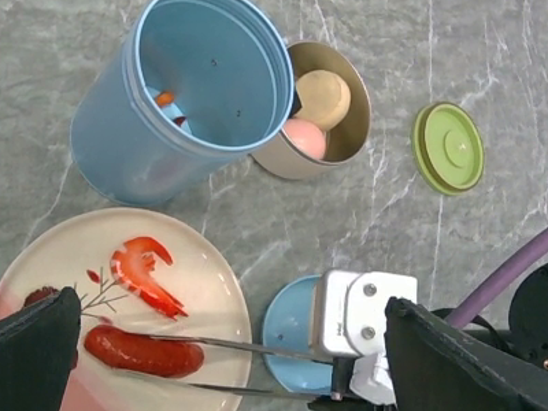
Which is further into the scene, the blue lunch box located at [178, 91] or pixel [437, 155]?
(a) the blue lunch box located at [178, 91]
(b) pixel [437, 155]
(b)
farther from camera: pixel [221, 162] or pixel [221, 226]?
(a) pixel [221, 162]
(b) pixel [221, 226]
(b)
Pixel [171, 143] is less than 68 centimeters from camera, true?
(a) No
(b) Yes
(b)
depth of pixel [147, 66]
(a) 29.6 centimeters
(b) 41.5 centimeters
(b)
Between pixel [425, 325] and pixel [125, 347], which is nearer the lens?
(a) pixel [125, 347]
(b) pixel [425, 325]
(b)
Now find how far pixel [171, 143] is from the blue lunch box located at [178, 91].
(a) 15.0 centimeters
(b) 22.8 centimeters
(a)
